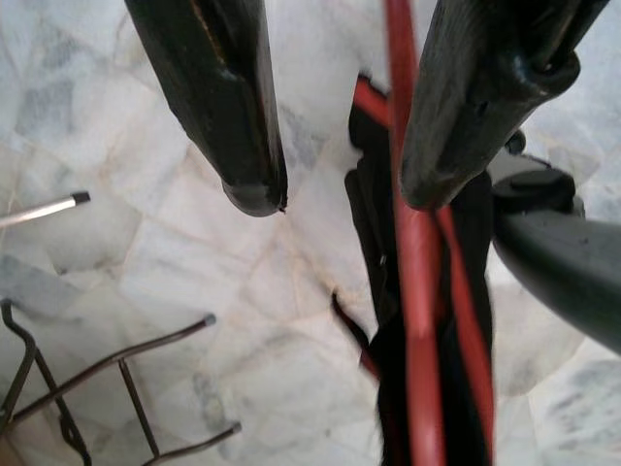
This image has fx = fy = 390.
How far is point column 336, row 422 from me, looking through this camera?
Answer:
110.1 centimeters.
Range to point column 524, row 224?
Answer:
32.2 centimeters.
depth of point column 143, row 298
Answer:
99.5 centimeters.
Estimate depth: point column 275, row 157.
Answer:
7.8 centimeters.
How far away from the viewer does point column 166, row 83 sit?
Answer:
5.9 centimeters.
Work out how far point column 194, row 373 is from the camera's viewpoint.
Answer:
108.9 centimeters.
